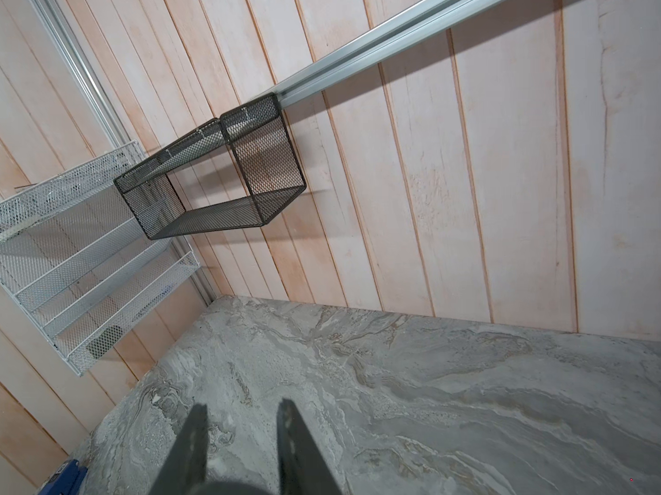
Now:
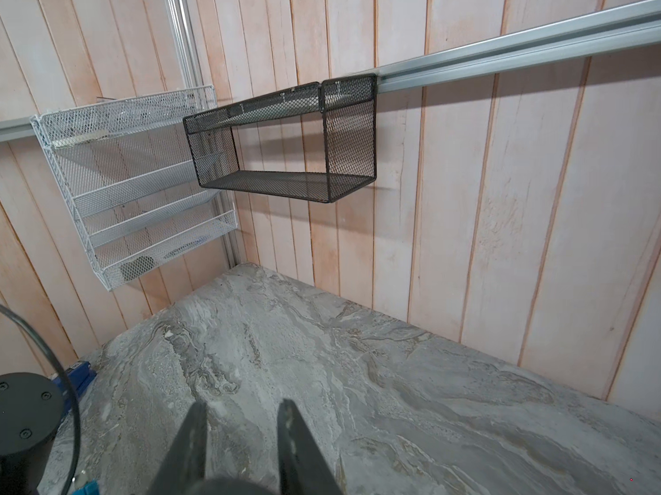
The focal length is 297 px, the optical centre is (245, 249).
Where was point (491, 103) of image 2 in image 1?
[384, 89]
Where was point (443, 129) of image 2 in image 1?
[352, 124]
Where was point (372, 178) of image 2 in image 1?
[303, 186]
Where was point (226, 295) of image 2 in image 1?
[207, 337]
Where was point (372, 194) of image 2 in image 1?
[311, 199]
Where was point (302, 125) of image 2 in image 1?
[230, 153]
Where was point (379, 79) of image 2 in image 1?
[279, 95]
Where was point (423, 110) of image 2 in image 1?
[329, 112]
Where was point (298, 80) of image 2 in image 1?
[213, 114]
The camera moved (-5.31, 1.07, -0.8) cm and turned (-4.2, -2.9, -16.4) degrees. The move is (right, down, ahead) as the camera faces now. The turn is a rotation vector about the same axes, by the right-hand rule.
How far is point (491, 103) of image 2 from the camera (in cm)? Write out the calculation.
Same point in image 1: (384, 89)
Lens distortion: small, but non-square pixels can throw off triangulation
Estimated depth ≈ 34.5 cm
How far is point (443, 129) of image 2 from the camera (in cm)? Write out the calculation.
Same point in image 1: (352, 124)
Lens distortion: small, but non-square pixels can throw off triangulation
Estimated depth ≈ 39.1 cm
